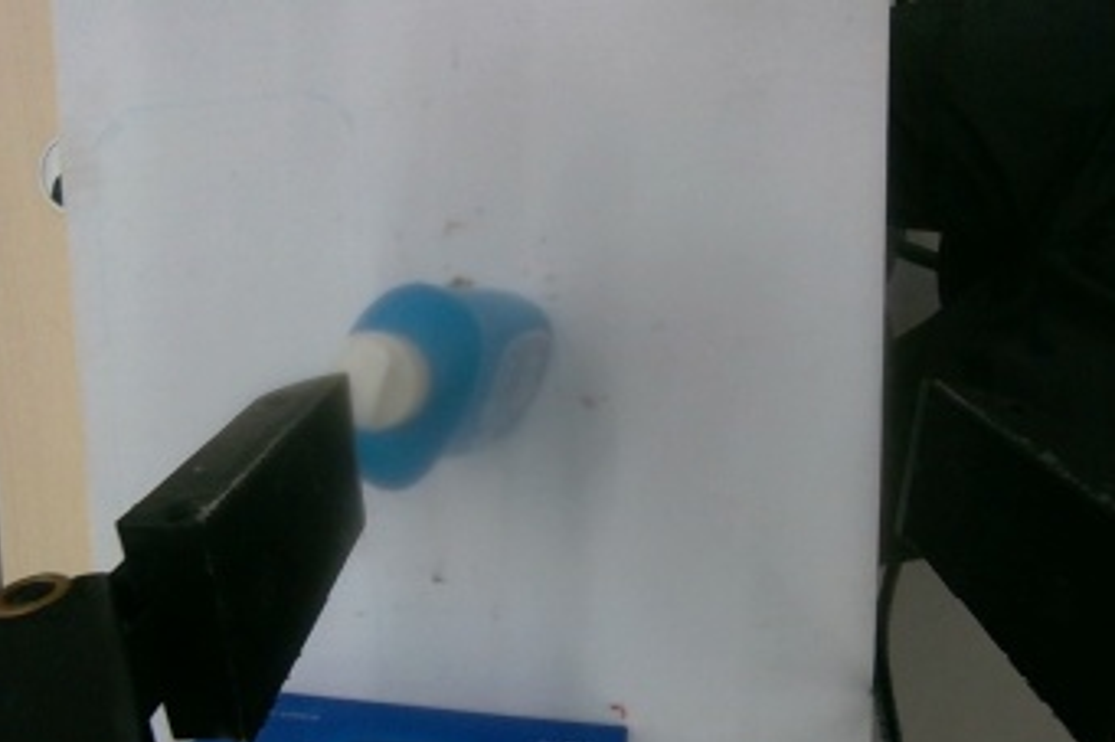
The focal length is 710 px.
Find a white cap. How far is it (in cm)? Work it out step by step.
Pixel: (384, 364)
Edge pixels: (372, 332), (399, 423)
Apparent size = sqrt((399 - 372)^2 + (423 - 332)^2) = 95 px
Actual size: about 3.1 cm
Depth = focal length * actual size / apparent size = 710 * 3.1 / 95 = 23.2 cm
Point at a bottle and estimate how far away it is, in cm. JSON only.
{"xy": [446, 351], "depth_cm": 25.1}
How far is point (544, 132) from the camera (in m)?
0.406
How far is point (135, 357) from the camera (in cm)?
46.0
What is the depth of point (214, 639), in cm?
7.3
